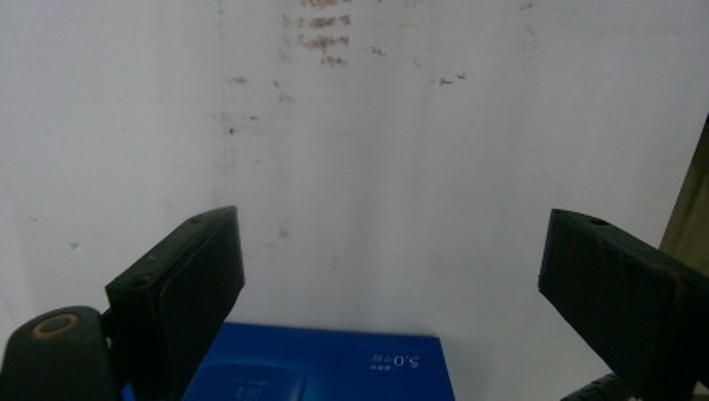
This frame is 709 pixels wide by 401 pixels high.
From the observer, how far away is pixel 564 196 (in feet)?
0.781

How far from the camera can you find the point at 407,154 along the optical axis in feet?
0.767

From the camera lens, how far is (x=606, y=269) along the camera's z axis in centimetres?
7.3

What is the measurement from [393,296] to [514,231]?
95mm

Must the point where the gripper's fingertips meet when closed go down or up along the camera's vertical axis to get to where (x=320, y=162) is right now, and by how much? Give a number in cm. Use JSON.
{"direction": "up", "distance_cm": 3.2}

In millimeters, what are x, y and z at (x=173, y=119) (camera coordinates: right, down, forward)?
(-117, -53, 233)

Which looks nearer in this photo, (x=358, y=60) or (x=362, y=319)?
(x=358, y=60)

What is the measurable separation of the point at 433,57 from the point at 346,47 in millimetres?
52

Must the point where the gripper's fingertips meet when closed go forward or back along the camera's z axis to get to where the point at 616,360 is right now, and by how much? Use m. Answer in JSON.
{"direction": "back", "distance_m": 0.042}

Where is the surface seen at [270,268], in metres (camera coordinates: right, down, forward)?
(-0.061, 0.048, 0.261)

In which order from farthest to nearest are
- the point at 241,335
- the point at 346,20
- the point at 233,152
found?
the point at 241,335
the point at 233,152
the point at 346,20

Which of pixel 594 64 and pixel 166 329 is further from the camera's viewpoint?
pixel 594 64

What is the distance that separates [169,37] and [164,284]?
20.9 centimetres

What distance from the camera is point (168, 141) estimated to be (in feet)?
0.778

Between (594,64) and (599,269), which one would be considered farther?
(594,64)

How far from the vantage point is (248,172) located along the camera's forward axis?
241 millimetres

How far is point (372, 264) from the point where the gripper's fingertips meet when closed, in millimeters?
149

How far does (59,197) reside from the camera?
9.91 inches

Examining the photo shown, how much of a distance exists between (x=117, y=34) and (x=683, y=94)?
0.345 m

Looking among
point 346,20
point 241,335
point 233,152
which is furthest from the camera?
point 241,335

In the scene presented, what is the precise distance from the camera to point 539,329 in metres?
0.268

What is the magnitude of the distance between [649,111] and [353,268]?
21.2cm

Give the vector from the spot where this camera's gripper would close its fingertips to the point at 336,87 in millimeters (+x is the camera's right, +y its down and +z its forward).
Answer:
(-21, -77, 110)

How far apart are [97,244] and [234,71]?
163mm

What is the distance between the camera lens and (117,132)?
23.7cm

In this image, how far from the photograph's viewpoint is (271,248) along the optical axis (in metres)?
0.257

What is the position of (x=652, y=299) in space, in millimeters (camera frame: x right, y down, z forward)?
(52, 17, 63)
